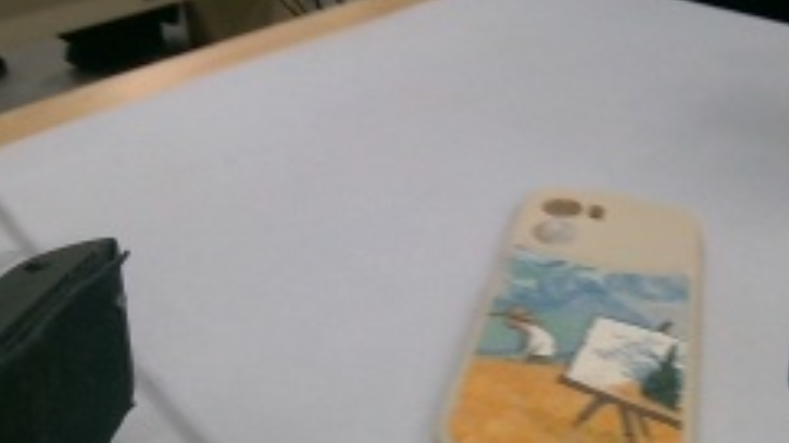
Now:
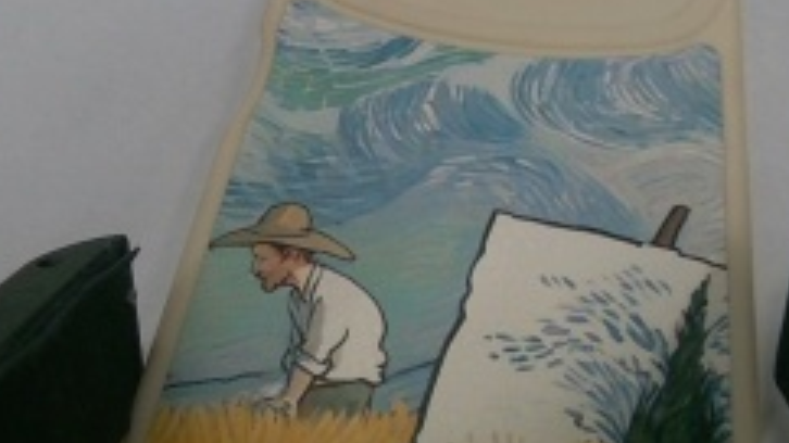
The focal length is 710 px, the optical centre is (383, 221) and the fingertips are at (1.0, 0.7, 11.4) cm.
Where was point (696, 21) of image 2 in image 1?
[681, 265]
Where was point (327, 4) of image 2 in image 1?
[530, 248]
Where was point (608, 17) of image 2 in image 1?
[644, 262]
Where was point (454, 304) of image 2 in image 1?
[580, 338]
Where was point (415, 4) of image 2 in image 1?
[566, 251]
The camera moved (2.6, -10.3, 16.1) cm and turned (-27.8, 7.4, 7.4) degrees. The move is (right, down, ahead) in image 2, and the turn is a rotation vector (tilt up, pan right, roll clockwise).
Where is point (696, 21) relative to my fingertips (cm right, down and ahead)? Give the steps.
Same point in image 1: (681, 265)
Lens distortion: small
Without the rotation = (681, 265) rotated by (27.8, -7.4, -7.4) degrees = (582, -129)
Shift in y = -129 - 21 = -150 px
Pixels from centre = -129 - 221 = -350 px
Depth = (focal length * move down - pixels from centre * move ahead) / shift = (710 * (-10.3) - (-350) * 16.1) / (-150) = (-7313 - (-5635)) / (-150) = -1678 / (-150) = 11.2 cm
Right of the camera = (x - centre x) * depth / focal length = (696 - 383) * 11.2 / 710 = 4.9 cm
Down from the camera = (y - centre y) * depth / focal length = (21 - 221) * 11.2 / 710 = -3.2 cm
From the fingertips = (right, down, depth) - fingertips = (4.9, -3.2, 11.2) - (1.0, 0.7, 11.4) = (3.9, -3.9, -0.2) cm
Would closing now pinch that exact spot? no
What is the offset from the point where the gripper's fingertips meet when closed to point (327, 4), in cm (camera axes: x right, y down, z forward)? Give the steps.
Same point in image 1: (530, 248)
Lens distortion: small
Without the rotation = (530, 248) rotated by (27.8, -7.4, -7.4) degrees = (424, -132)
Shift in y = -132 - 4 = -136 px
Pixels from centre = -132 - 221 = -353 px
Depth = (focal length * move down - pixels from centre * move ahead) / shift = (710 * (-10.3) - (-353) * 16.1) / (-136) = (-7313 - (-5683.3)) / (-136) = -1629.7 / (-136) = 12.0 cm
Right of the camera = (x - centre x) * depth / focal length = (327 - 383) * 12.0 / 710 = -0.9 cm
Down from the camera = (y - centre y) * depth / focal length = (4 - 221) * 12.0 / 710 = -3.7 cm
From the fingertips = (right, down, depth) - fingertips = (-0.9, -3.7, 12.0) - (1.0, 0.7, 11.4) = (-1.9, -4.4, 0.6) cm
Would closing now pinch that exact spot? no
